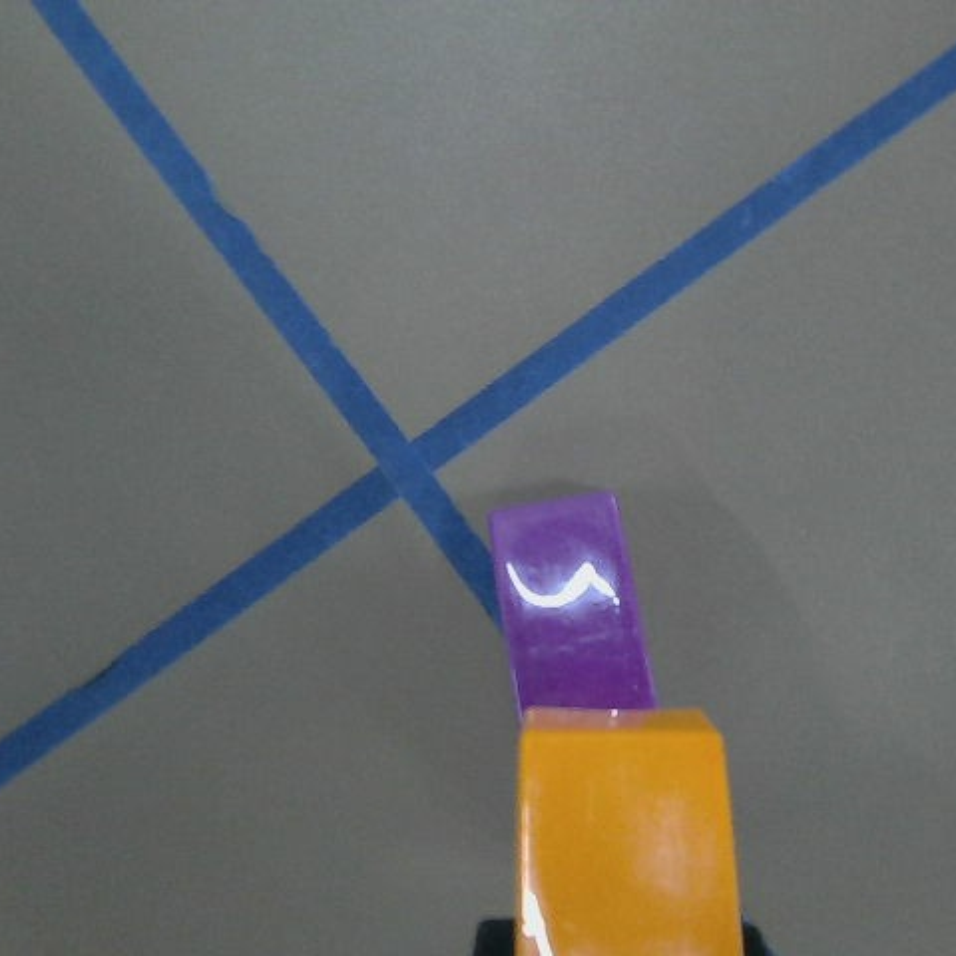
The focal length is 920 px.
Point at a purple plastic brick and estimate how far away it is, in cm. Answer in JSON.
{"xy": [562, 562], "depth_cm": 21.6}
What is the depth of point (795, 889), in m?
0.237
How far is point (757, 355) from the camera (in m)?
0.239
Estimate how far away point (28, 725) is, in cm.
23.9
